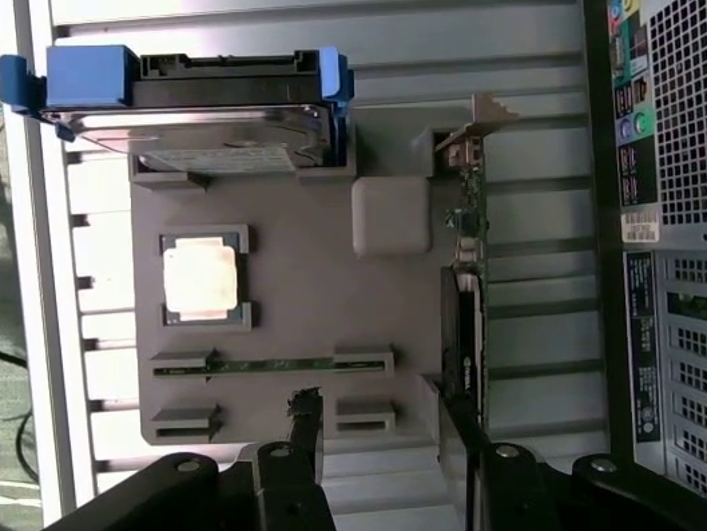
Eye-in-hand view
Give me the depth of the gpu at <465, 320>. I need it in m. -> 0.258
Where along the depth axis is the memory stick at <270, 364>, counting from the camera? I need it in m. -> 0.320
Tell me the distance from the viewpoint to the hard drive at <186, 125>. I need it in m. -> 0.187
Can you tell how far the spot at <207, 147> is from the camera? I need it in m. -> 0.224
The processor at <206, 274> is less than 0.2 m from camera, true? -> No.
What depth does the camera see the spot at <87, 357> at? I need it in m. -> 0.338
